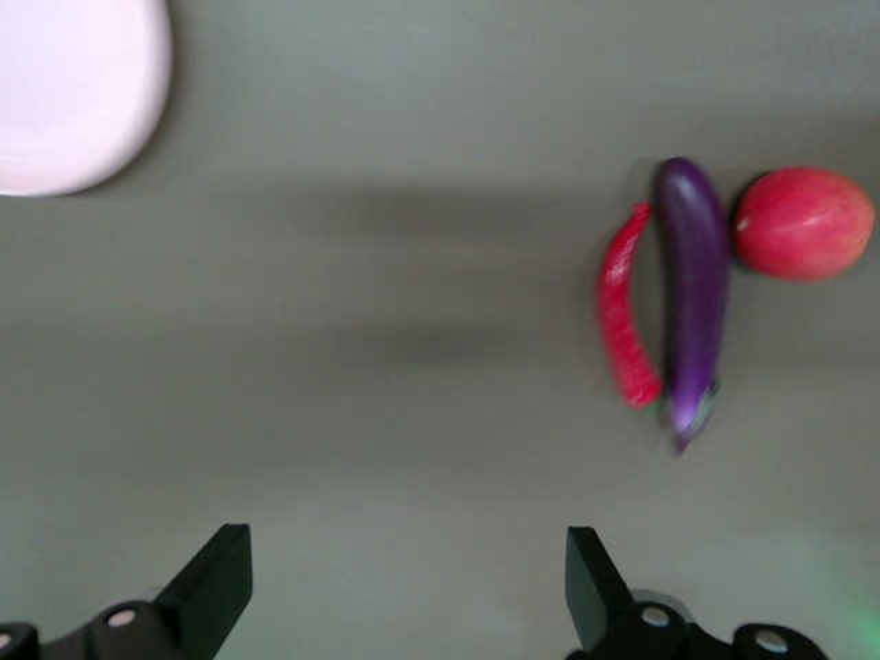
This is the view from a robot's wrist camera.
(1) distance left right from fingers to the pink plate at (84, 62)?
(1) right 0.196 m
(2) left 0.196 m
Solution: 2
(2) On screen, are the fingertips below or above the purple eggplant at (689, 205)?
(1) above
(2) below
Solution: 2
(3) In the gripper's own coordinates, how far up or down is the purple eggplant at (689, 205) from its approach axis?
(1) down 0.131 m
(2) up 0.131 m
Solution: 2
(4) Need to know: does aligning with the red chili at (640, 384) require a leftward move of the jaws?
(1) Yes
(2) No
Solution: 2
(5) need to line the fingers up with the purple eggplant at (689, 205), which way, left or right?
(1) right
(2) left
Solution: 1
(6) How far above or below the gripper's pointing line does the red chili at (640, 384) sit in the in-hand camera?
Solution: up 0.005 m
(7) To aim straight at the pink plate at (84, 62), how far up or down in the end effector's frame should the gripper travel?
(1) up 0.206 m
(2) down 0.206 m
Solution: 1
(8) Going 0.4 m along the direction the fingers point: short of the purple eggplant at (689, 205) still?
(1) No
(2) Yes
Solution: 1
